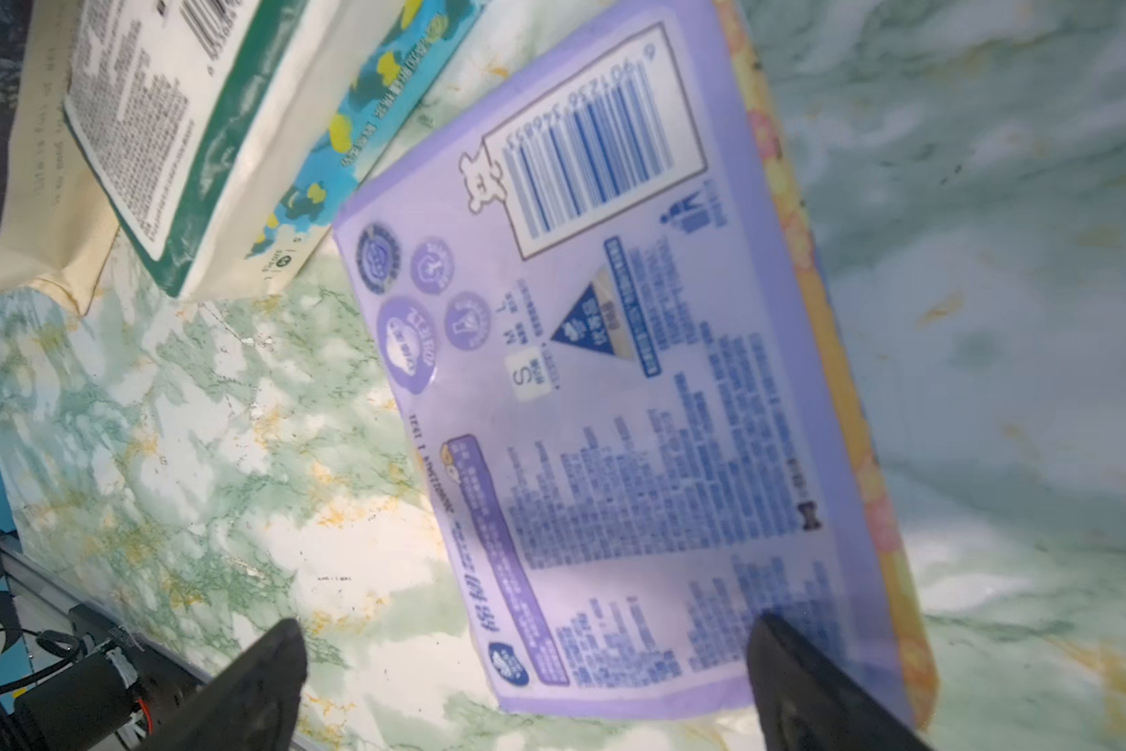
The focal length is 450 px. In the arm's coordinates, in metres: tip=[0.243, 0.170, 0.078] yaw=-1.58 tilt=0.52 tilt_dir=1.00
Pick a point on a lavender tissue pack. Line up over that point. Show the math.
Lavender tissue pack: at (635, 408)
Going straight down, the gripper lands at: (540, 608)
Gap right in the picture: about 0.019 m
Gap up in the picture: about 0.046 m
Picture right, in the arm's axes = (cos(yaw), sin(yaw)) = (cos(-1.58), sin(-1.58)) = (-0.009, -1.000)
Picture up, in the arm's axes = (-sin(yaw), cos(yaw)) = (1.000, -0.009)
Move = gap right * picture right + gap up * picture up = 0.019 * (-0.009, -1.000) + 0.046 * (1.000, -0.009) = (0.046, -0.019) m
Goal = tip + move = (0.243, 0.170) + (0.046, -0.019) = (0.289, 0.151) m
Length of the move = sqrt(0.046^2 + (-0.019)^2) = 0.050 m
Lined up before moving (within 0.02 m)? 0.050 >= 0.02, so no
